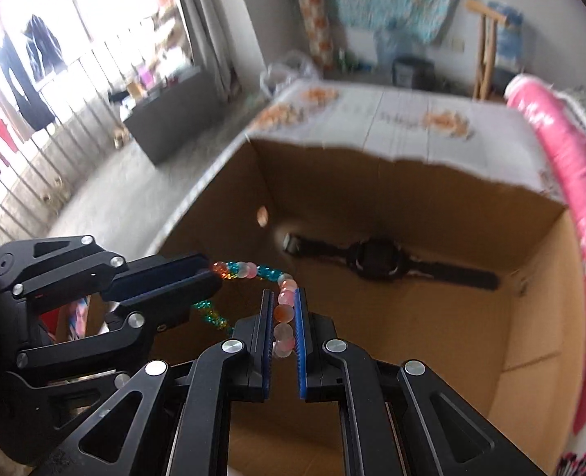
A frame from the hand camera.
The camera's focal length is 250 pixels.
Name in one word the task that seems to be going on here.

Packing

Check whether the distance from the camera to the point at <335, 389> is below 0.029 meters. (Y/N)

N.

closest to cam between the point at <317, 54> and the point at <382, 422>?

The point at <382, 422>, by the look of it.

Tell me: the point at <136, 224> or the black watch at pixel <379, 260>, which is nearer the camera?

Looks like the black watch at pixel <379, 260>.

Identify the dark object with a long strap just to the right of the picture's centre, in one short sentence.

It is a black wristwatch.

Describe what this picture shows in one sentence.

A black gripper with blue-edged fingers holds a colourful beaded bracelet over an open cardboard box with a black watch inside, in a cluttered room.

